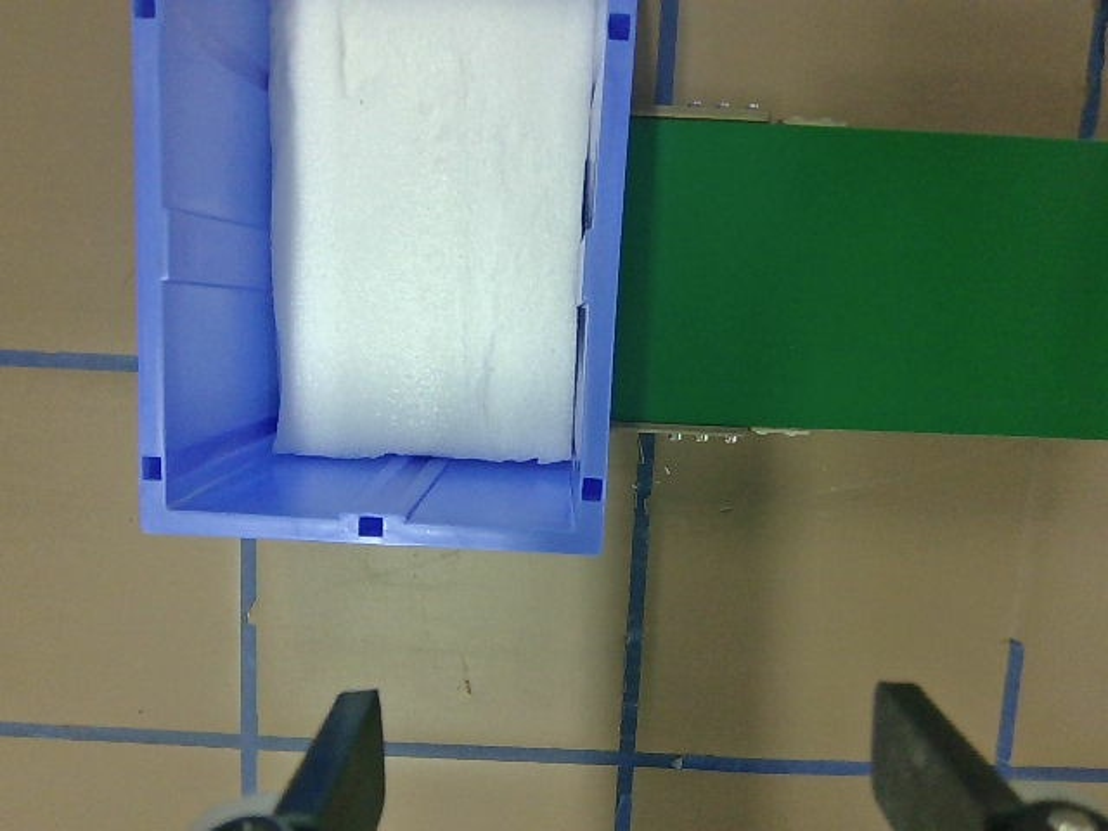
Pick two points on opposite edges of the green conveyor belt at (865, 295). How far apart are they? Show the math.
Physical size ≈ 14.5 cm
Endpoints: (860, 428), (873, 132)
Size in pixels = √((873 − 860)² + (428 − 132)²) = 296 px
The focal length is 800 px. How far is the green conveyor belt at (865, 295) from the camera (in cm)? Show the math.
Distance from the camera = focal length × physical size ÷ size in pixels = 800 × 14.5 ÷ 296 = 39.2 cm
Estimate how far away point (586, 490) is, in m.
0.347
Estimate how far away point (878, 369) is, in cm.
40.4
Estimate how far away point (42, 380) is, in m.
0.479
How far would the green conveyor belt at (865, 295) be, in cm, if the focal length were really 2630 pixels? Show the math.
Distance from the camera = focal length × physical size ÷ size in pixels = 2630 × 14.5 ÷ 296 = 128.8 cm
